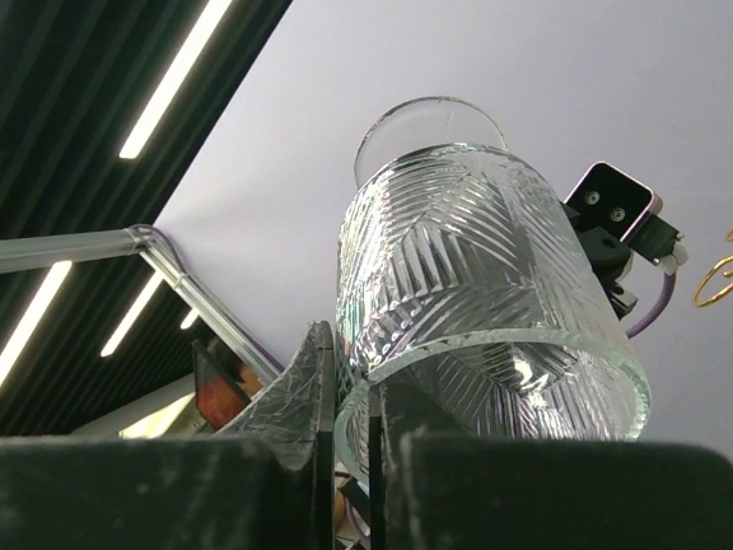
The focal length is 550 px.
From the viewpoint, pixel [37, 423] is farther than pixel [706, 0] by approximately three hundred six centimetres.
Pixel [573, 101] lies at roughly sixty-nine centimetres from the camera.
Comparing how far pixel [166, 115] and pixel [135, 355] are from the camera, the farther is pixel [135, 355].
In this image, the depth of pixel [568, 185] is roughly seventy centimetres.
The estimated depth of pixel [712, 284] from the camera is sixty-six centimetres.
Pixel [135, 355] and pixel [706, 0] are four hundred eighteen centimetres apart.
